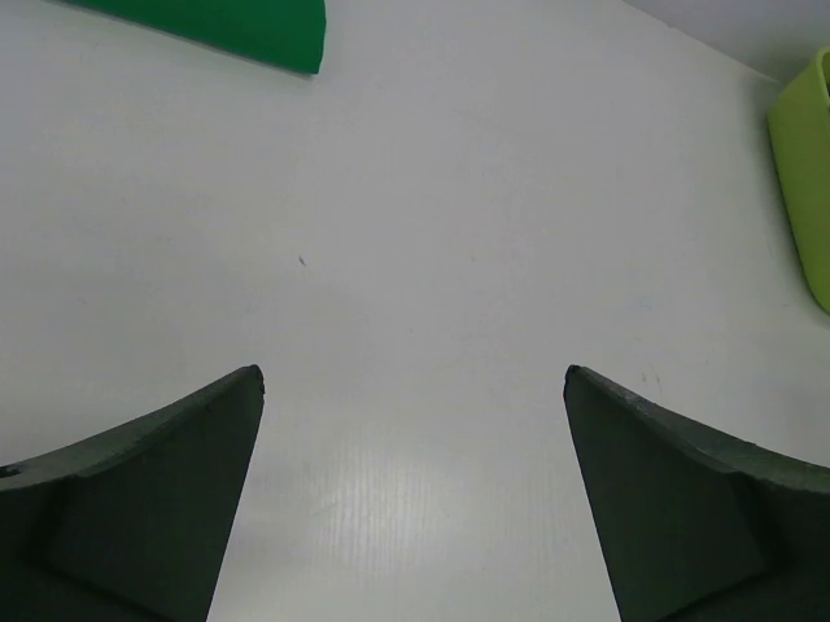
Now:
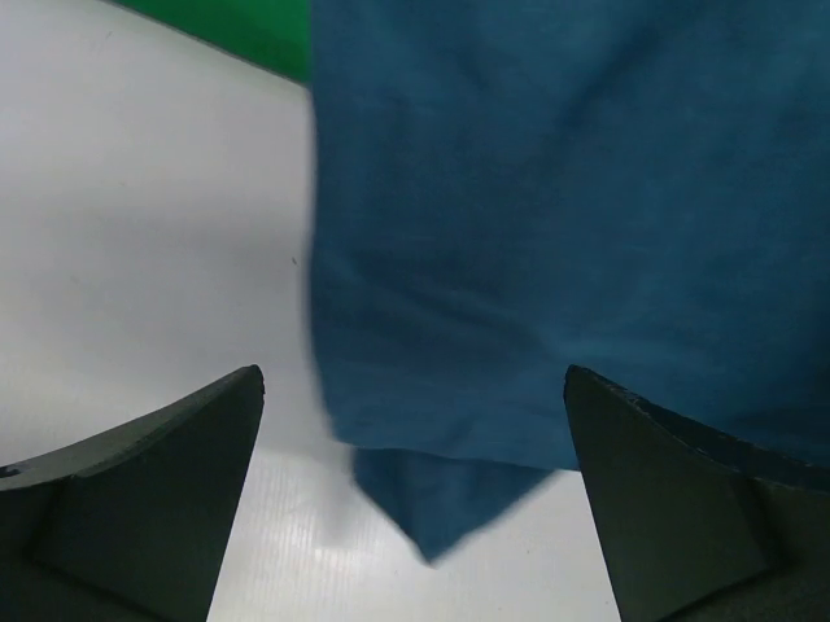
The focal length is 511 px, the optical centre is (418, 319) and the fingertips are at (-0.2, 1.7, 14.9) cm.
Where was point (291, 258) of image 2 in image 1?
[298, 258]
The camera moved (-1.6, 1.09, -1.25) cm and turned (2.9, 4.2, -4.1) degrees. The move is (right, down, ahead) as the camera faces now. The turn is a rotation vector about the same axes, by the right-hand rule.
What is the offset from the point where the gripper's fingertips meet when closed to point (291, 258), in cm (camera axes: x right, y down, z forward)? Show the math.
In image 1: (298, 258)
Lens distortion: small
With the camera's turn undone = (298, 258) rotated by (-2.9, -4.2, 4.1) degrees = (262, 273)
Disparity in x = 262 - 291 = -29 px
Pixels from centre = 262 - 418 = -156 px
Depth = (focal length · move right - pixels from centre · move ahead) / disparity = (511 · (-1.6) - (-156) · (-1.25)) / (-29) = (-817.6 - 195) / (-29) = -1012.6 / (-29) = 34.9 cm
Right of the camera = (x - centre x) · depth / focal length = (291 - 418) · 34.9 / 511 = -8.7 cm
Down from the camera = (y - centre y) · depth / focal length = (258 - 319) · 34.9 / 511 = -4.2 cm
Offset = (right, down, depth) - fingertips = (-8.7, -4.2, 34.9) - (-0.2, 1.7, 14.9) = (-8.5, -5.9, 20.0) cm
Would closing now pinch that exact spot? no
